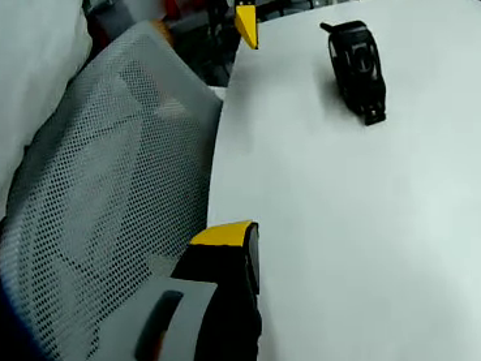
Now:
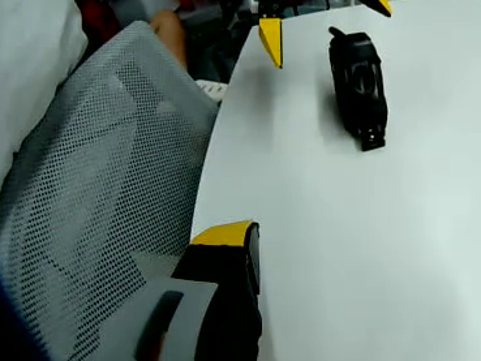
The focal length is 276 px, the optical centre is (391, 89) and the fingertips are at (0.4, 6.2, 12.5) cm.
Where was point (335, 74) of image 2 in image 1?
[335, 60]
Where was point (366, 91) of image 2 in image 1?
[367, 70]
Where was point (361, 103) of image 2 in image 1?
[361, 83]
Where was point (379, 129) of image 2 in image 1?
[380, 105]
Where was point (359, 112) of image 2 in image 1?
[359, 92]
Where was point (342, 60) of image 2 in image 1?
[341, 45]
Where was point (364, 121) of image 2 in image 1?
[365, 99]
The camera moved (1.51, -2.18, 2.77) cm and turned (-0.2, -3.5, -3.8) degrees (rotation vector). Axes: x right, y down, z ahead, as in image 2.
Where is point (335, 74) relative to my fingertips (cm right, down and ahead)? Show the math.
In image 1: (335, 60)
Lens distortion: small
With the camera's turn undone = (335, 60) rotated by (0.2, 3.5, 3.8) degrees = (354, 56)
Disparity in x = 354 - 335 = 19 px
Pixels from centre = 354 - 391 = -37 px
Depth = (focal length * move right - pixels from centre * move ahead) / disparity = (276 * 1.51 - (-37) * 2.77) / 19 = (416.76 - (-102.49)) / 19 = 519.25 / 19 = 27.3 cm
Right of the camera = (x - centre x) * depth / focal length = (335 - 391) * 27.3 / 276 = -5.5 cm
Down from the camera = (y - centre y) * depth / focal length = (74 - 89) * 27.3 / 276 = -1.5 cm
Offset = (right, down, depth) - fingertips = (-5.5, -1.5, 27.3) - (0.4, 6.2, 12.5) = (-5.9, -7.7, 14.8) cm
Between the fingers? no
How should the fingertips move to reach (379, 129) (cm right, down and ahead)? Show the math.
In image 1: (380, 105)
Lens distortion: small
With the camera's turn undone = (380, 105) rotated by (0.2, 3.5, 3.8) degrees = (396, 104)
Disparity in y = 104 - 129 = -25 px
Pixels from centre = 104 - 89 = 15 px
Depth = (focal length * move down - pixels from centre * move ahead) / disparity = (276 * (-2.18) - 15 * 2.77) / (-25) = (-601.68 - 41.55) / (-25) = -643.23 / (-25) = 25.7 cm
Right of the camera = (x - centre x) * depth / focal length = (379 - 391) * 25.7 / 276 = -1.1 cm
Down from the camera = (y - centre y) * depth / focal length = (129 - 89) * 25.7 / 276 = 3.7 cm
Offset = (right, down, depth) - fingertips = (-1.1, 3.7, 25.7) - (0.4, 6.2, 12.5) = (-1.5, -2.5, 13.2) cm
Between the fingers? no
